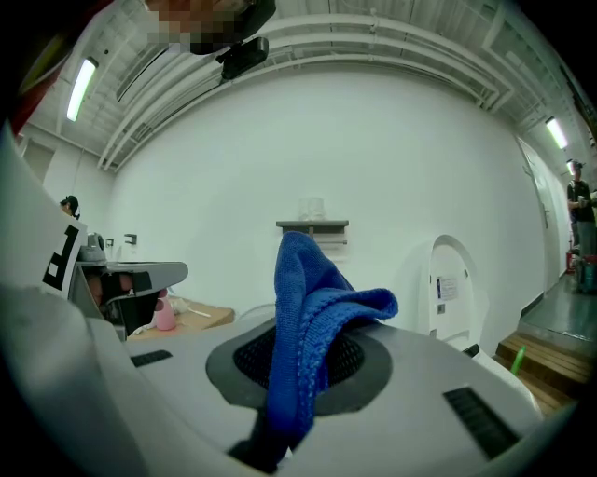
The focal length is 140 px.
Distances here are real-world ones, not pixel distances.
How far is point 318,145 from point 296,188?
1.011 feet

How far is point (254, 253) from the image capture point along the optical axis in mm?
702

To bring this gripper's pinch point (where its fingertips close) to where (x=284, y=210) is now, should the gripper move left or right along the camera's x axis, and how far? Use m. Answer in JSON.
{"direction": "left", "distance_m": 0.086}

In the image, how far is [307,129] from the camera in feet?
2.47

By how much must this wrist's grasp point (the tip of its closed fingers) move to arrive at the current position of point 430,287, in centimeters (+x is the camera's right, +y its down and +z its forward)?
(47.8, 12.1, 28.9)

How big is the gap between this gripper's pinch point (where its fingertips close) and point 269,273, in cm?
60.4

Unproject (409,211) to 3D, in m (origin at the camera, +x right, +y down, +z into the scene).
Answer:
(0.542, -0.144, 0.608)

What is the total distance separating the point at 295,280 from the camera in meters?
0.09

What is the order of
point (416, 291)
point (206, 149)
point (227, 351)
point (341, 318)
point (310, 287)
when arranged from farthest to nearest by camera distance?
1. point (206, 149)
2. point (416, 291)
3. point (310, 287)
4. point (341, 318)
5. point (227, 351)

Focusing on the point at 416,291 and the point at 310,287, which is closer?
the point at 310,287

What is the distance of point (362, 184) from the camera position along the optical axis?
661 mm

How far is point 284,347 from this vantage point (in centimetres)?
7.1

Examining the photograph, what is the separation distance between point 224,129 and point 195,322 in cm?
133.2

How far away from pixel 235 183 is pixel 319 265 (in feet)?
2.85

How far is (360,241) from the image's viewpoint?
63.2 cm

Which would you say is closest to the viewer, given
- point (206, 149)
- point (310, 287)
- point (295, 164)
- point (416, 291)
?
point (310, 287)

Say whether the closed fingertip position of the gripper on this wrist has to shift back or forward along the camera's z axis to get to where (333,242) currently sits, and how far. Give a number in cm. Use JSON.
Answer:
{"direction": "forward", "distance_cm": 53.1}

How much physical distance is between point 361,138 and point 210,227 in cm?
105.3

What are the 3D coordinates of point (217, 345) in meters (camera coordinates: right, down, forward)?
(-0.041, 0.051, 0.053)

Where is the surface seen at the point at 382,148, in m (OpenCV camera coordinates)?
(0.470, -0.536, 0.668)

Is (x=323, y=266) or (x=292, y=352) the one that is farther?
(x=323, y=266)

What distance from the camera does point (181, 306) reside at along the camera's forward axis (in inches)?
22.91

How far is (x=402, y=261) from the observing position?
58.7cm

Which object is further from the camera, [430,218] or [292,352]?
[430,218]

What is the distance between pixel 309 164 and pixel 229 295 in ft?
2.77

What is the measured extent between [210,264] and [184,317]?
0.32 m

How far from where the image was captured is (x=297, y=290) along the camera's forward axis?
8.5 cm
